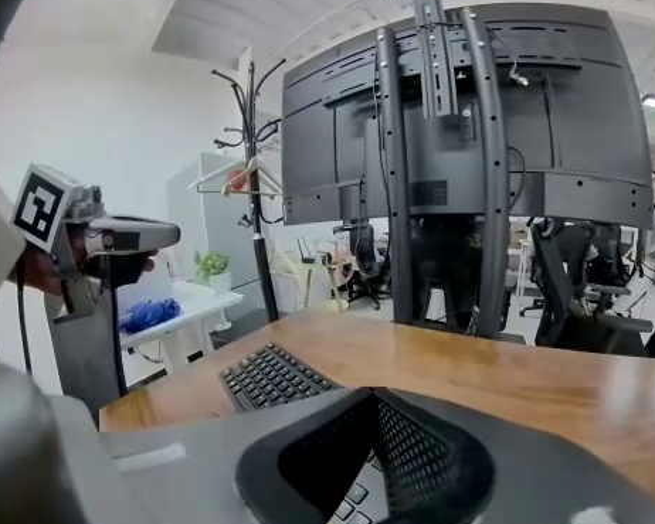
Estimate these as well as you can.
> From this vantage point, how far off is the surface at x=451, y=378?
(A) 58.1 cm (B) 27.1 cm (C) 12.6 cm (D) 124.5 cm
(B) 27.1 cm
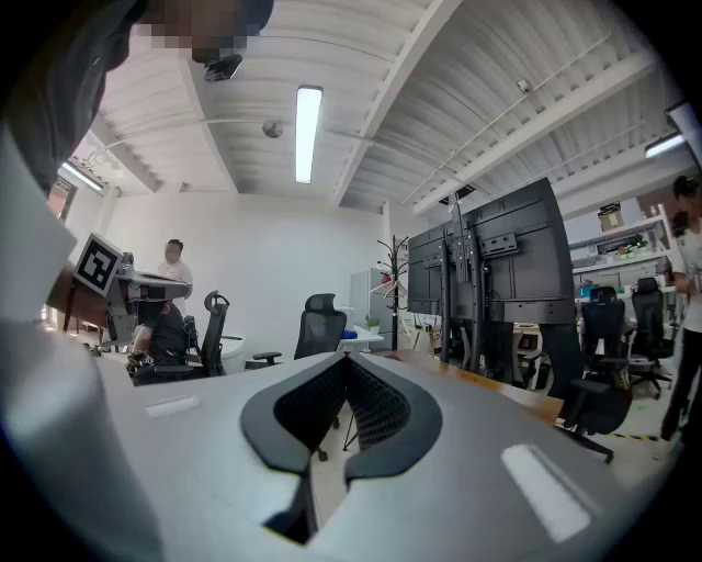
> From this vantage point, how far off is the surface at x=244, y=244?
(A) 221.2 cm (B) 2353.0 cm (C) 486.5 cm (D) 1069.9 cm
(A) 221.2 cm
